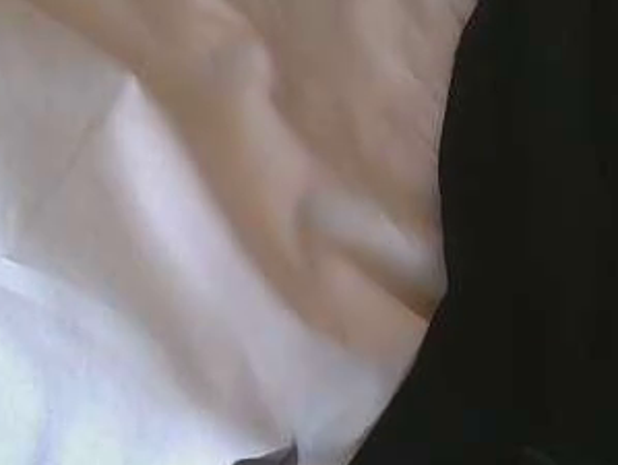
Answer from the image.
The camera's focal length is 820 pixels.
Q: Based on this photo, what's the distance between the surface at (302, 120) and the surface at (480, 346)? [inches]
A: 3.7
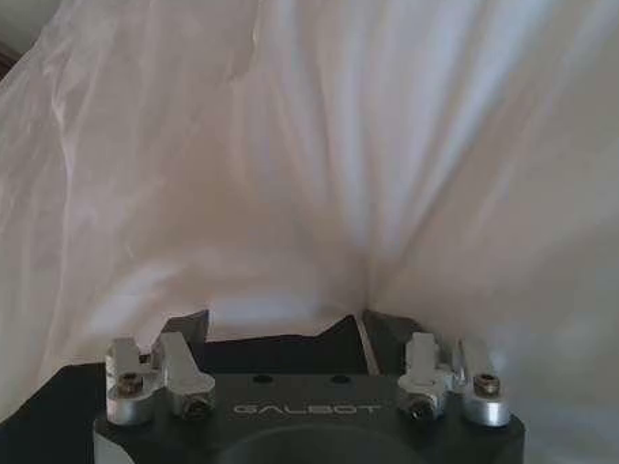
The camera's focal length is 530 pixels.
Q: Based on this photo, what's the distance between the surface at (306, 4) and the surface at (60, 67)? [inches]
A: 23.7
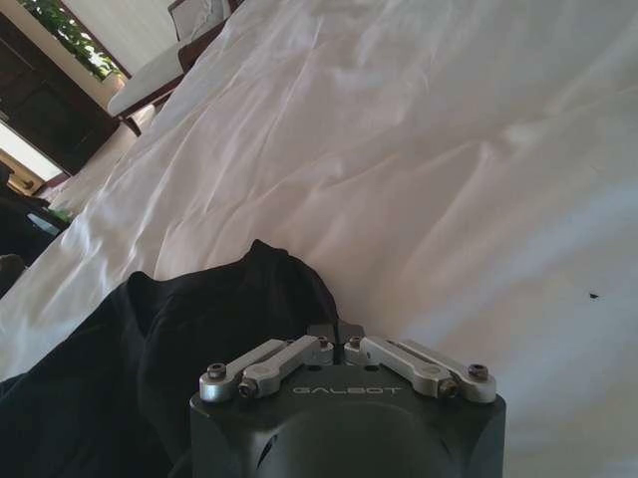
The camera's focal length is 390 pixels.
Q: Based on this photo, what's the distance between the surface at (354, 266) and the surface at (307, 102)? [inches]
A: 10.1
